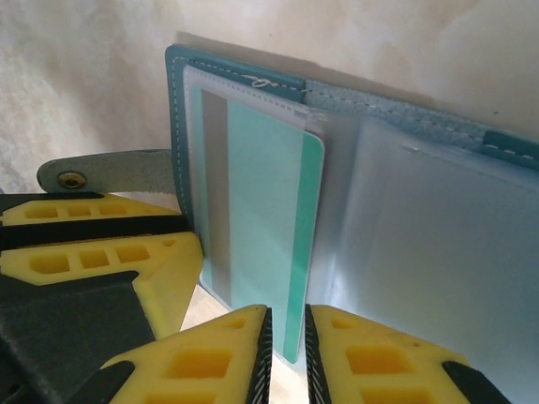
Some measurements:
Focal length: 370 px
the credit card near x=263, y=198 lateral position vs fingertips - 7 millimetres left.
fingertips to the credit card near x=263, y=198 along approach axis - 29 millimetres.
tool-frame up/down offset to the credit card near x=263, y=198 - 20 millimetres up.
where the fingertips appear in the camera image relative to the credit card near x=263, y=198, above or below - Below.
